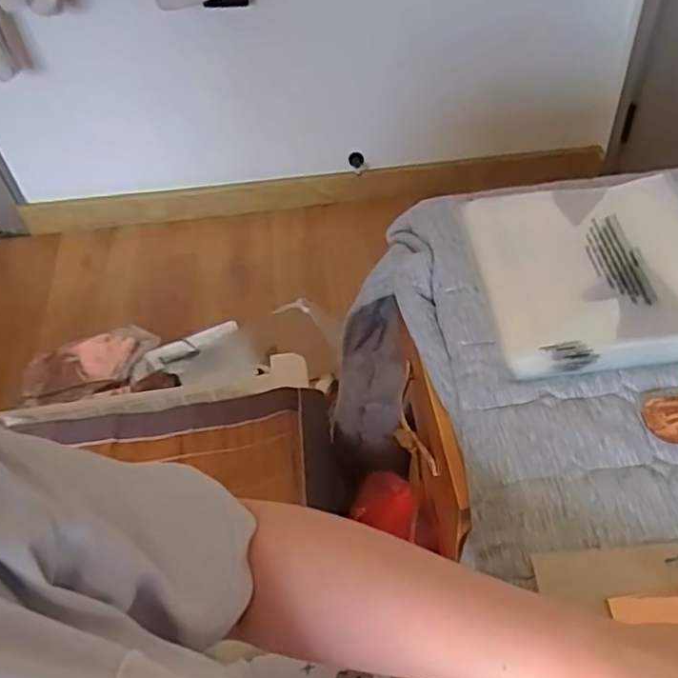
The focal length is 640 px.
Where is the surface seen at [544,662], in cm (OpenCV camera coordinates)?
(10.6, 16.6, 30.5)

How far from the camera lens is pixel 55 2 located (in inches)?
49.59

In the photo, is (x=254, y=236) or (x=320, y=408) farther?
(x=254, y=236)

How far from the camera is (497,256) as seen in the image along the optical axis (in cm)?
63.8

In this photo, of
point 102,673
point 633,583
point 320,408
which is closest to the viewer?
point 102,673

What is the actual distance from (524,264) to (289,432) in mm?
390

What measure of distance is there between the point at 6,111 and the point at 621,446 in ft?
4.987

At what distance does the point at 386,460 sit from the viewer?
0.886 metres

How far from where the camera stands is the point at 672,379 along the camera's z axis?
1.539 feet

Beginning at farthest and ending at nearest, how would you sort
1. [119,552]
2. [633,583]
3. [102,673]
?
1. [633,583]
2. [119,552]
3. [102,673]

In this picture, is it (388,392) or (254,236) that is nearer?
(388,392)

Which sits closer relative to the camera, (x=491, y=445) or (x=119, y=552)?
(x=119, y=552)

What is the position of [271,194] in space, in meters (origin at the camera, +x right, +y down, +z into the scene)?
(-0.163, -0.380, 1.802)

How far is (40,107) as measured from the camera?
5.149ft

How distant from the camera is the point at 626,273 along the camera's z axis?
1.766ft

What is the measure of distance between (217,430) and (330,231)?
0.942 meters

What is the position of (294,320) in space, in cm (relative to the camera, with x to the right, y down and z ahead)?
(-7.0, -2.9, 119.4)

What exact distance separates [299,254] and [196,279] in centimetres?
27.4

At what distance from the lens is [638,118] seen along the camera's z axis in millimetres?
1776

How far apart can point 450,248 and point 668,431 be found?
25.9 cm

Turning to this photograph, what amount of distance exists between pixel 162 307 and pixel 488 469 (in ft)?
4.703

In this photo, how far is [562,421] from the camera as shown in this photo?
0.453m

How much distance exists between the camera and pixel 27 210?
5.600ft
